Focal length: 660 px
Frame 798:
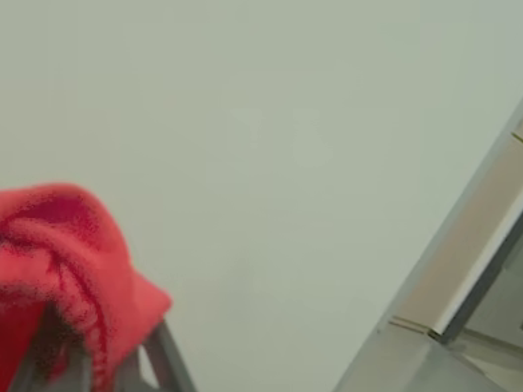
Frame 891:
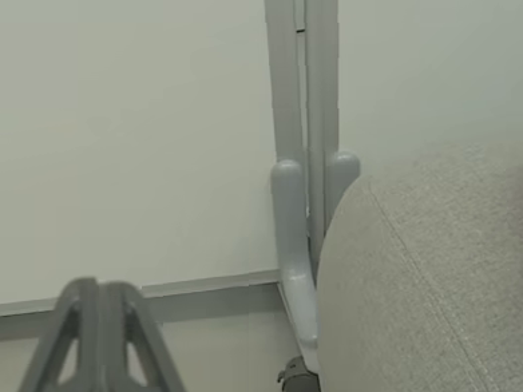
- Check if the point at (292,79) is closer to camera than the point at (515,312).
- no
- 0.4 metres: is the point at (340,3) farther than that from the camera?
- yes
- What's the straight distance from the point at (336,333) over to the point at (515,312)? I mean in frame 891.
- Roughly 0.196 metres in a straight line.
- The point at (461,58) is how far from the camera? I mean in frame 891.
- 0.842 metres.
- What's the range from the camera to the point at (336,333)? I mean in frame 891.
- Maybe 0.560 metres.
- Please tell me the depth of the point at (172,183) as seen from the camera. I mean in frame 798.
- Somewhere near 0.748 metres.
